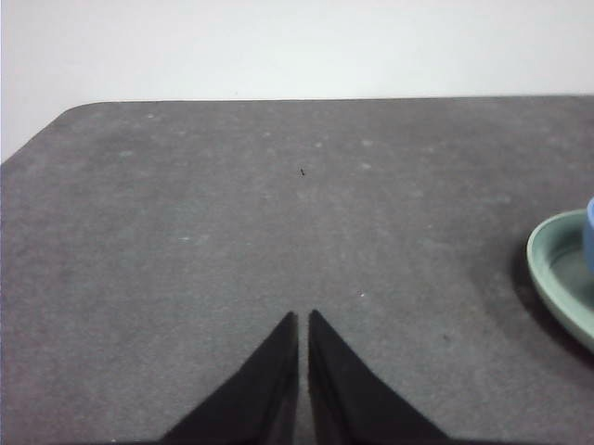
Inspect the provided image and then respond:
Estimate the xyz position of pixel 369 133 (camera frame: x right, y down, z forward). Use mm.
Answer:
(91, -123, 580)

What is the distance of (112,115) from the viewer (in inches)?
24.68

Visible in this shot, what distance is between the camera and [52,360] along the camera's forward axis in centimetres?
25.5

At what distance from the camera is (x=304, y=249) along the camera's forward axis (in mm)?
353

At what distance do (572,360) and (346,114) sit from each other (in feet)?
1.55

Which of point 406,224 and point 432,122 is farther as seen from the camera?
point 432,122

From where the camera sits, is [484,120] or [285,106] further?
[285,106]

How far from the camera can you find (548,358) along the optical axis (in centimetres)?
26.1

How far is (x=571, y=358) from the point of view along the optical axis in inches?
10.28

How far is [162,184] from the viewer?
446mm

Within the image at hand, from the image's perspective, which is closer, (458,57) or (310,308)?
(310,308)

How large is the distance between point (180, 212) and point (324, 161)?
18.5cm

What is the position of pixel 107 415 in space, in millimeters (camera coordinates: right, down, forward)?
(-105, 103, 226)

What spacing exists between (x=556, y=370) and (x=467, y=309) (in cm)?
6.3

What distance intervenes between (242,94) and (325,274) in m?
0.45

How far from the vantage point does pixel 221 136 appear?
564 mm

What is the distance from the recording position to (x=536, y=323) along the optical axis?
0.29 meters
